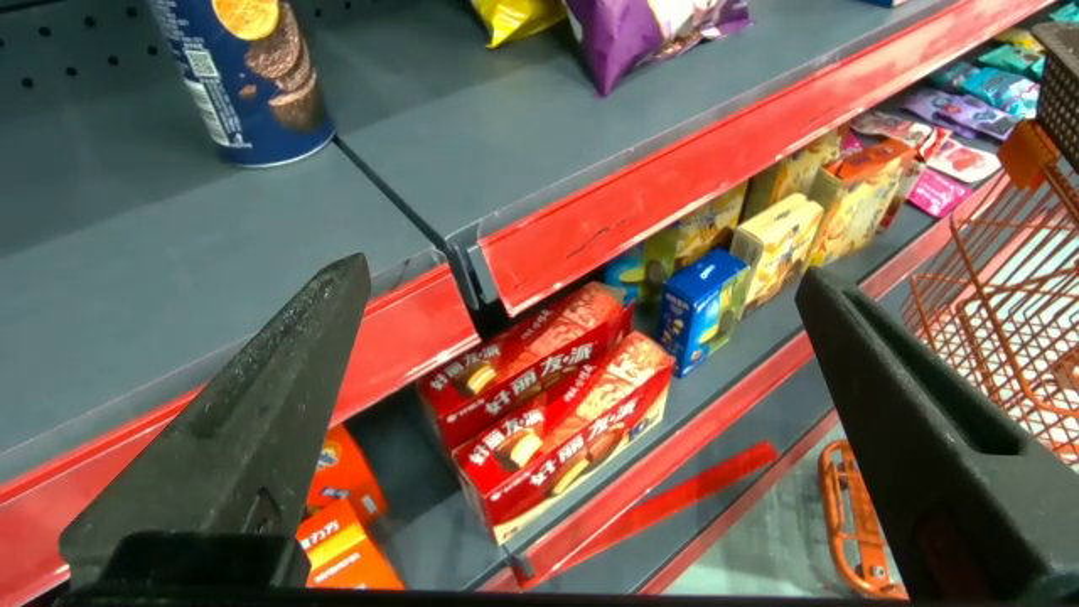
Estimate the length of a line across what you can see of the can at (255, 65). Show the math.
True size: about 5.9 cm
Edge pixels: (193, 93), (305, 44)
Size in the image = sqrt((305 - 193)^2 + (93 - 44)^2) = 122 px
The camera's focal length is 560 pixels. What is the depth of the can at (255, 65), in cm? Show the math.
Distance = focal length * true size / size in the image = 560 * 5.9 / 122 = 27.1 cm
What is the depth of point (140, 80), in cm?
38.5
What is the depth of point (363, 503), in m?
0.559
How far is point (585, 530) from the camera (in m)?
0.595
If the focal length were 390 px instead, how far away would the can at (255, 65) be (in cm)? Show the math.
Distance = focal length * true size / size in the image = 390 * 5.9 / 122 = 18.9 cm
